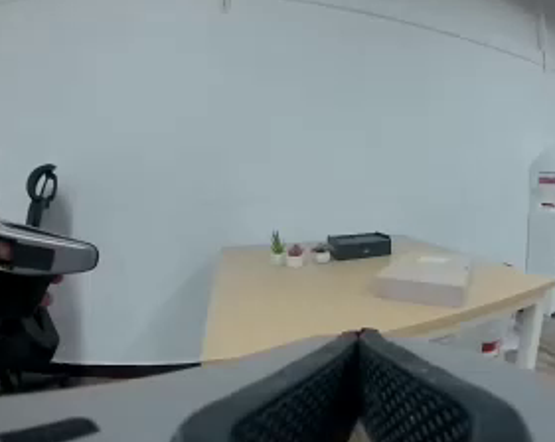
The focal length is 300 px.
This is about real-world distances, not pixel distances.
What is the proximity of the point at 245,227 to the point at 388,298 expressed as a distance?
37.40 inches

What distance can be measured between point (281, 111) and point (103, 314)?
1401 mm

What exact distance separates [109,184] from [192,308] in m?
0.736

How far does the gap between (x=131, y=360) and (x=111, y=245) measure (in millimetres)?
617

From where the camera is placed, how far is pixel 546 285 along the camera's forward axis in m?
0.645

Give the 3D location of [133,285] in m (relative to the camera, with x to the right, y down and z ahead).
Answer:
(-0.737, 0.328, 1.541)

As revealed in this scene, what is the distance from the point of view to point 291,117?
59.51 inches

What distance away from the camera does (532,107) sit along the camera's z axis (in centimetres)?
167.8

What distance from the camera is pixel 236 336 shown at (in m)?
0.617

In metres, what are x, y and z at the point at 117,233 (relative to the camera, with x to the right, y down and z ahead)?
(-0.799, 0.075, 1.503)

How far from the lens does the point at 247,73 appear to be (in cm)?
146.0

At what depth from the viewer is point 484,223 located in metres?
1.737

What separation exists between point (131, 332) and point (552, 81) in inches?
140.63

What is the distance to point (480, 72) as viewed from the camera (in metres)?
1.595

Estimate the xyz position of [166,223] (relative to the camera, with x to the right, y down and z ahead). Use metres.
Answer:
(-0.548, 0.020, 1.522)

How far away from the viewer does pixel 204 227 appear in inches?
60.72

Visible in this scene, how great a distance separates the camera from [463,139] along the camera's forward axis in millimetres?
1640

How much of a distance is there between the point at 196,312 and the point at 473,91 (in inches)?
86.34
